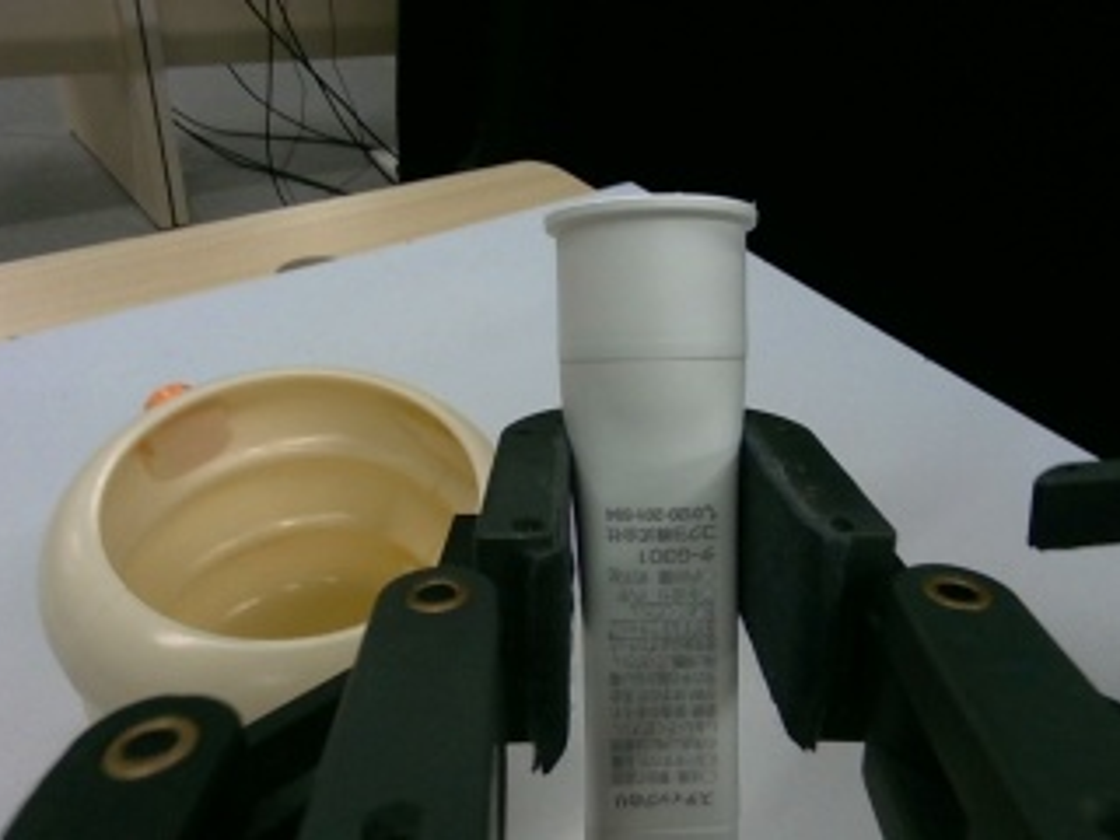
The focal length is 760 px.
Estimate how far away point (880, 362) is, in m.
0.452
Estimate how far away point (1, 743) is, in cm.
20.9
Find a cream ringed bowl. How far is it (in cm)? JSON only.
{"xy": [257, 526], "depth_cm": 21.9}
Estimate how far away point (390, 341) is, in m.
0.377
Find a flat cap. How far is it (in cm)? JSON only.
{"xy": [652, 285], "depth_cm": 8.6}
